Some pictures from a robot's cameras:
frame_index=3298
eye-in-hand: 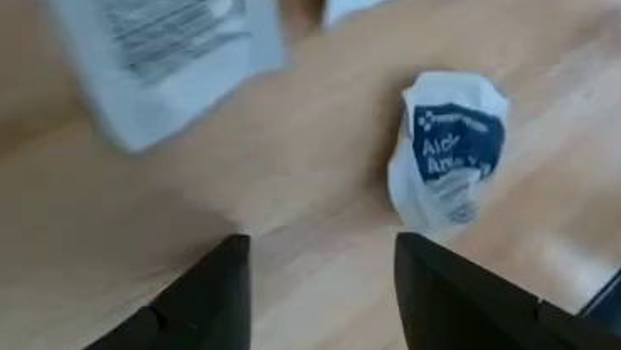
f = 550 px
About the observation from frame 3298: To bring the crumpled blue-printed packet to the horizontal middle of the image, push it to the left.
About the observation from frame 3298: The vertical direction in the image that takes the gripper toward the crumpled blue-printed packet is up.
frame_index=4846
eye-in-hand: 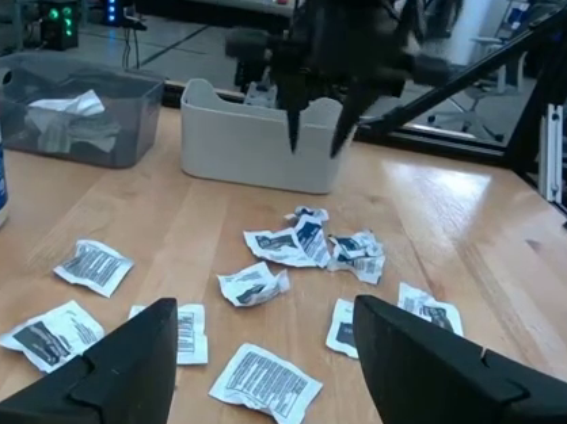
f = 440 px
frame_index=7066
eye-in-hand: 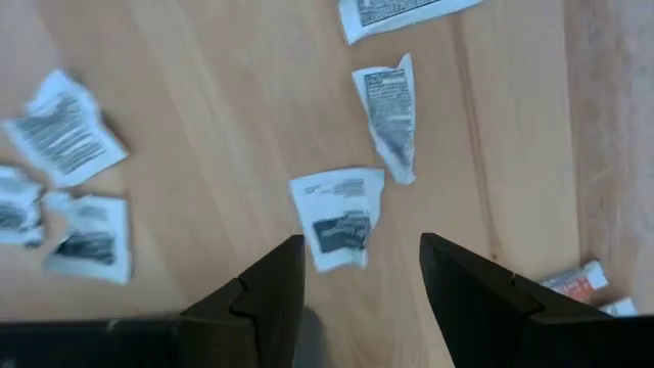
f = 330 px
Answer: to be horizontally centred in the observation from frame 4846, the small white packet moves right.
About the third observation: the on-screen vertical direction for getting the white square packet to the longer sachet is up
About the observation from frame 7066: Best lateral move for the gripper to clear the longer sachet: left.
